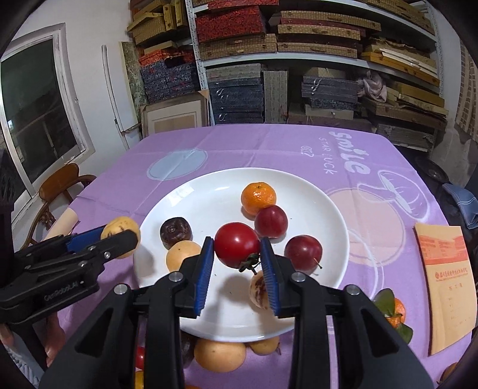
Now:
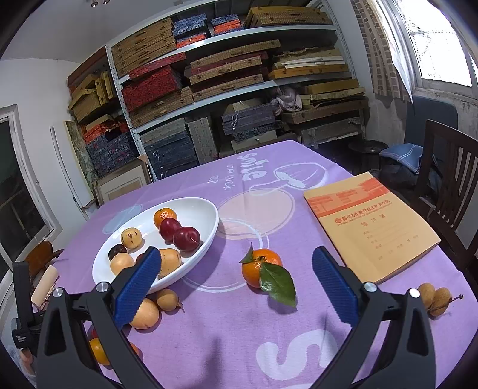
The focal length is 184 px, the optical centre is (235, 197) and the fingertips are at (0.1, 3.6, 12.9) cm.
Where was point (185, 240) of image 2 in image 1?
[308, 259]
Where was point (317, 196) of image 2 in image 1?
[426, 235]
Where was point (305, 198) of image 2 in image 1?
[415, 231]
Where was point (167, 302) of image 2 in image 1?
[266, 348]
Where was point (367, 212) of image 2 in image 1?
[454, 276]
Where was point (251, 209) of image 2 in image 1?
[363, 217]
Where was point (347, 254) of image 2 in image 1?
[436, 316]
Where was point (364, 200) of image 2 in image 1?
[454, 259]
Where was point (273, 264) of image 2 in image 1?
[405, 325]
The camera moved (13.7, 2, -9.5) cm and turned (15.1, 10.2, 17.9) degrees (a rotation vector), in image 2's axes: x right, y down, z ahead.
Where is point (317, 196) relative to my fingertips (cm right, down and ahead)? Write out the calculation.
Same point in image 1: (426, 235)
Lens distortion: too large to triangulate
Estimated depth ≈ 30.4 cm
Right of the camera ≈ 14.5 cm
Down from the camera ≈ -0.2 cm
From the fingertips = (right, down, depth) - fingertips = (14.5, -0.2, 30.4) - (0.1, 3.6, 12.9) = (14.4, -3.8, 17.5) cm
Is that point where the fingertips would close? no
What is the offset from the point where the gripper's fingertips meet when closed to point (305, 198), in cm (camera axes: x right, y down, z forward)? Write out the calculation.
Same point in image 1: (415, 231)
Lens distortion: too large to triangulate
Estimated depth ≈ 31.2 cm
Right of the camera ≈ 12.4 cm
Down from the camera ≈ 0.1 cm
From the fingertips = (right, down, depth) - fingertips = (12.4, 0.1, 31.2) - (0.1, 3.6, 12.9) = (12.3, -3.5, 18.3) cm
Is that point where the fingertips would close? no
